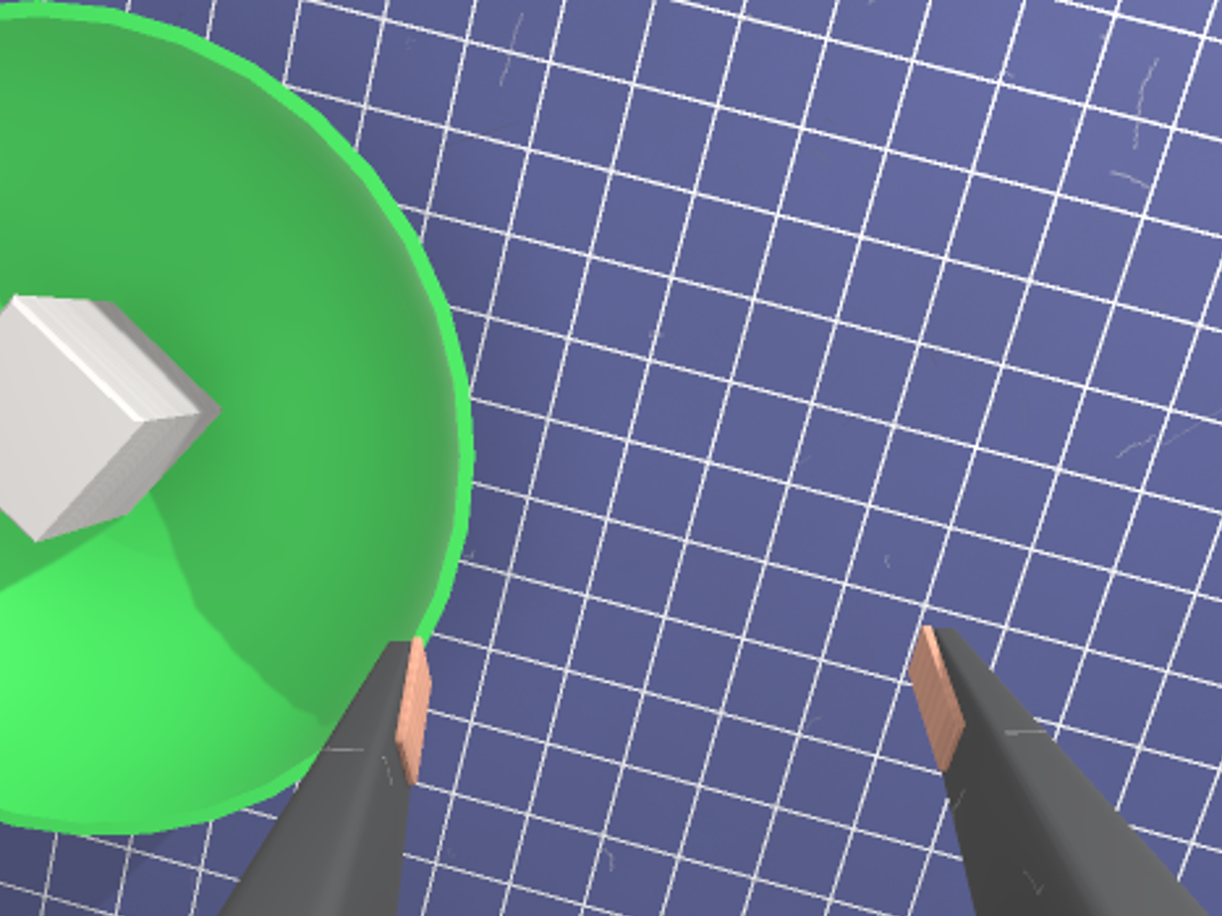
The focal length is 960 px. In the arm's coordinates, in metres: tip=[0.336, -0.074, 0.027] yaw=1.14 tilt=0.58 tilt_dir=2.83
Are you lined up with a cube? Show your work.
Cube: pixel (64, 414)
Spot straight below the gripper: (673, 536)
Offset right in the image: about -0.130 m
Offset up in the image: about 0.036 m
Image right, in the arm's axes = (cos(yaw), sin(yaw)) = (cos(1.14), sin(1.14)) = (0.418, 0.909)
Image up, in the arm's axes = (-sin(yaw), cos(yaw)) = (-0.909, 0.418)
Move = offset right * image right + offset up * image up = -0.130 * (0.418, 0.909) + 0.036 * (-0.909, 0.418) = (-0.087, -0.103) m
New position = tip + move = (0.336, -0.074) + (-0.087, -0.103) = (0.249, -0.177) m
Distance to move = sqrt((-0.087)^2 + (-0.103)^2) = 0.135 m
Lined up (within 0.02 m)? 0.135 >= 0.02, so no
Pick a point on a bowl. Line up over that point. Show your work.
Bowl: pixel (234, 543)
Spot straight below the gripper: (673, 536)
Offset right in the image: about -0.113 m
Offset up in the image: about 0.000 m
Image right, in the arm's axes = (cos(yaw), sin(yaw)) = (cos(1.14), sin(1.14)) = (0.418, 0.909)
Image up, in the arm's axes = (-sin(yaw), cos(yaw)) = (-0.909, 0.418)
Move = offset right * image right + offset up * image up = -0.113 * (0.418, 0.909) + 0.000 * (-0.909, 0.418) = (-0.047, -0.103) m
New position = tip + move = (0.336, -0.074) + (-0.047, -0.103) = (0.289, -0.177) m
Distance to move = sqrt((-0.047)^2 + (-0.103)^2) = 0.113 m
Lined up already (within 0.02 m)? 0.113 >= 0.02, so no
